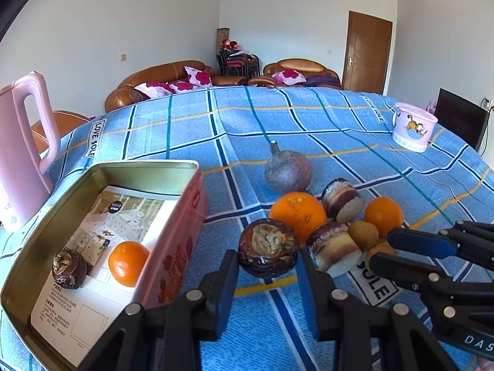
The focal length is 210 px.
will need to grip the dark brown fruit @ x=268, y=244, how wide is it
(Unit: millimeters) 33 millimeters
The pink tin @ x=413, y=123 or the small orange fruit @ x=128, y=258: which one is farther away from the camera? The pink tin
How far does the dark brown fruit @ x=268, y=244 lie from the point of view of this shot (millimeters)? 112 millimeters
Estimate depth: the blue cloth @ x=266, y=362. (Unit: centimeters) 9.6 centimeters
